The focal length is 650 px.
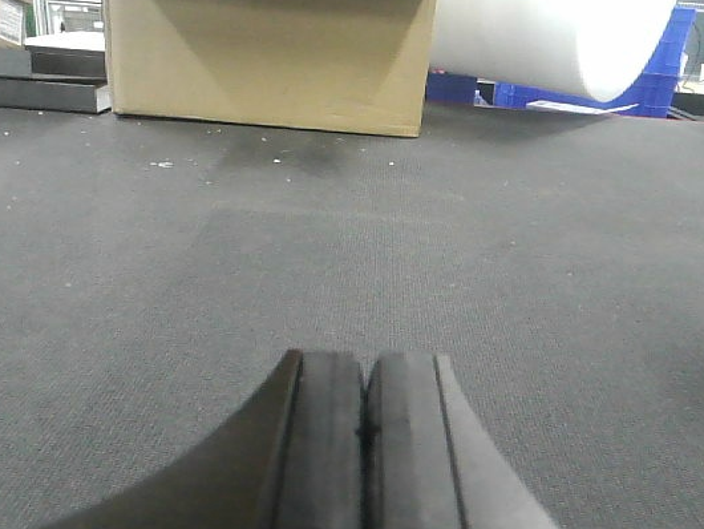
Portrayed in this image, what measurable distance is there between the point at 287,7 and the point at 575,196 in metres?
0.460

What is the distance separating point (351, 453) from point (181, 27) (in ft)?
2.984

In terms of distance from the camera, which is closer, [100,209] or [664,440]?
[664,440]

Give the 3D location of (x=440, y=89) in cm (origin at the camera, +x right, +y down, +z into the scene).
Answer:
(17.8, -35.4, 132.8)

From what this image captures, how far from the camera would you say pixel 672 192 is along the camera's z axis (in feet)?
2.659

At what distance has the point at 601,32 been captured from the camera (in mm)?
1044

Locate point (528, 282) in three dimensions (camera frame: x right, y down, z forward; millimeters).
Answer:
(140, 14, 523)

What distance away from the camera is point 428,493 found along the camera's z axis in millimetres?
77

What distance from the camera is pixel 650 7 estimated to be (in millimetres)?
1147

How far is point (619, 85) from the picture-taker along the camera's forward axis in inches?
47.24

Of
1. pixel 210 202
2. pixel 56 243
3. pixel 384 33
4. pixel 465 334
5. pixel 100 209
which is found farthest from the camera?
pixel 384 33

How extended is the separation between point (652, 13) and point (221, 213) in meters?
0.946

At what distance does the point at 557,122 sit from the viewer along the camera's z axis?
1180 millimetres

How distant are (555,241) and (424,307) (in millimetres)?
212

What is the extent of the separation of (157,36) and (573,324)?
701 millimetres

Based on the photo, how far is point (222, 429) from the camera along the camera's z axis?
3.41 inches

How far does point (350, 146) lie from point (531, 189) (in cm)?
25.4

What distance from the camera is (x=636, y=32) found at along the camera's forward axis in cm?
114.1

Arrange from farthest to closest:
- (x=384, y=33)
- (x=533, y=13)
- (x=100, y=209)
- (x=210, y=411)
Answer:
(x=533, y=13) > (x=384, y=33) > (x=100, y=209) > (x=210, y=411)

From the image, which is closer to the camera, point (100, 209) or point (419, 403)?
point (419, 403)

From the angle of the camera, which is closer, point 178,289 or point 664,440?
point 664,440

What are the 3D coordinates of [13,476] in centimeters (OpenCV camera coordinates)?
(-14.4, 9.0, 28.3)

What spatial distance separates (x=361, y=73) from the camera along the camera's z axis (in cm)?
94.1
